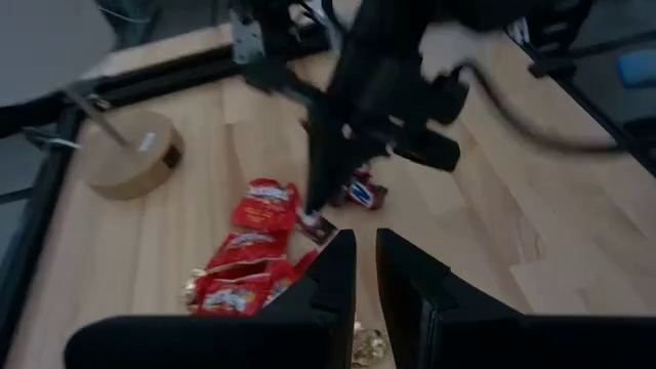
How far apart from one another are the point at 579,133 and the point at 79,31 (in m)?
0.568

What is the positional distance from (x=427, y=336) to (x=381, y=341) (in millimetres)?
266

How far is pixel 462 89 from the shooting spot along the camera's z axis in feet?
0.708

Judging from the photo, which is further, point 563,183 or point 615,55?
point 615,55

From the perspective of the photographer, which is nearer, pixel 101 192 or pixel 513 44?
pixel 101 192

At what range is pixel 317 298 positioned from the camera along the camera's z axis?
0.205ft

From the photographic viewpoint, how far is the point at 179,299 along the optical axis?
35.9cm

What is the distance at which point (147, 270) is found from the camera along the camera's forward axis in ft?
1.264

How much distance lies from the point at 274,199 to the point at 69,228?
286mm

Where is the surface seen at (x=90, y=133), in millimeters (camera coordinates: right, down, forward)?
(-392, -88, 538)

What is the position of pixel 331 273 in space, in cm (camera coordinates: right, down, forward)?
(0.0, 1.9, 7.4)

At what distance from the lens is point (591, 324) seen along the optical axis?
1.34 inches

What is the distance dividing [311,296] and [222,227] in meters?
0.364

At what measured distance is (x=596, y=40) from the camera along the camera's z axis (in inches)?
67.51

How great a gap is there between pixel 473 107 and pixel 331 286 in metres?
0.458

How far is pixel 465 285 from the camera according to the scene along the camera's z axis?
0.222 feet

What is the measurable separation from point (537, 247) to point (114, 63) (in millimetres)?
774

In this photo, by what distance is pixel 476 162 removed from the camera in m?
0.407

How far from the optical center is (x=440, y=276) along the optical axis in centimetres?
7.1

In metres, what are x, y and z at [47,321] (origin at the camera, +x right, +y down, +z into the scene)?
(-0.315, 0.149, 0.366)

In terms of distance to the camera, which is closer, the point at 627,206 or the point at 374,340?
the point at 374,340

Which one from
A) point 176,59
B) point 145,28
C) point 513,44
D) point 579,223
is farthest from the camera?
point 145,28

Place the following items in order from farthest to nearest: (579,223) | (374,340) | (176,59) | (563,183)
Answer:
(176,59) → (563,183) → (579,223) → (374,340)
